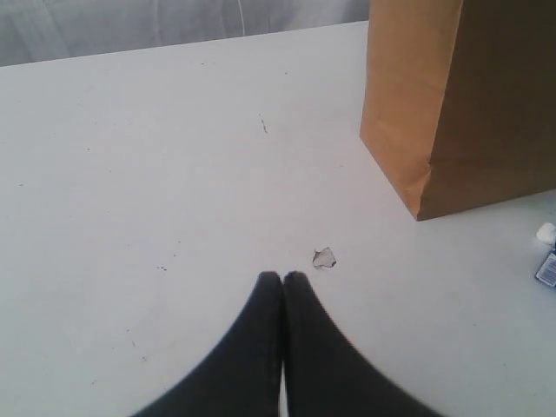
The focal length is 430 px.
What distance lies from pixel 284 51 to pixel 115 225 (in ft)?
1.313

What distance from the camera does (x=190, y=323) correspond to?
344mm

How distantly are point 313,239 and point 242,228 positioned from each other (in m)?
0.069

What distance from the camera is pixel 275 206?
43.6 centimetres

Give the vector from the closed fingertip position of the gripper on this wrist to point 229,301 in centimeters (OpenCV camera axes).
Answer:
(-4.1, 6.2, 23.8)

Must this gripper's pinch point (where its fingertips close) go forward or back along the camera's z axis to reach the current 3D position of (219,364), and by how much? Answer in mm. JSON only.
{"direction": "back", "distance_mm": 46}

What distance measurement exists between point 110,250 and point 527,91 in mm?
374

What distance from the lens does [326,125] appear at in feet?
1.746

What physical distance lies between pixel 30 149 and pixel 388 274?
0.444m

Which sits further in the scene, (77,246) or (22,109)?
(22,109)

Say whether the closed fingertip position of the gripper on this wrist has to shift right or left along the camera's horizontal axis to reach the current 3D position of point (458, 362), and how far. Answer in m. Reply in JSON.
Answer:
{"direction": "right", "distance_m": 0.129}

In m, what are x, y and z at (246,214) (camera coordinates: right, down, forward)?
(-0.030, 0.026, 0.430)

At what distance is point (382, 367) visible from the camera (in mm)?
311

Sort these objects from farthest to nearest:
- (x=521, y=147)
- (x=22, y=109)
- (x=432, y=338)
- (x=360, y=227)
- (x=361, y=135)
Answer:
(x=22, y=109) → (x=361, y=135) → (x=360, y=227) → (x=521, y=147) → (x=432, y=338)

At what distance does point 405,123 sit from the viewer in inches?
14.71

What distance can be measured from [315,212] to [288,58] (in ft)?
1.079

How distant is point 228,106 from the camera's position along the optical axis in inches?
22.71

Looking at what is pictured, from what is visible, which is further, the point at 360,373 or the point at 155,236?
the point at 155,236

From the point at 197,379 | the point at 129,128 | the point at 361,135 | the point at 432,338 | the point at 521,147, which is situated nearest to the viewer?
the point at 197,379

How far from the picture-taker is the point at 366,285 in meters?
0.362

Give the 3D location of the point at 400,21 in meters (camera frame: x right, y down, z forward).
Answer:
(0.094, -0.128, 0.329)

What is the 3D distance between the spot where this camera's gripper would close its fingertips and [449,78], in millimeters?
239

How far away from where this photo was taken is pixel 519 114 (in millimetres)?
333

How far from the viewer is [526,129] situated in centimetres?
34.7

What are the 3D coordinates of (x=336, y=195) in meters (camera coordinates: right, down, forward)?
(0.062, 0.006, 0.443)

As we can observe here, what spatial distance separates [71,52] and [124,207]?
1.483ft

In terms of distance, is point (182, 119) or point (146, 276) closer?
point (146, 276)
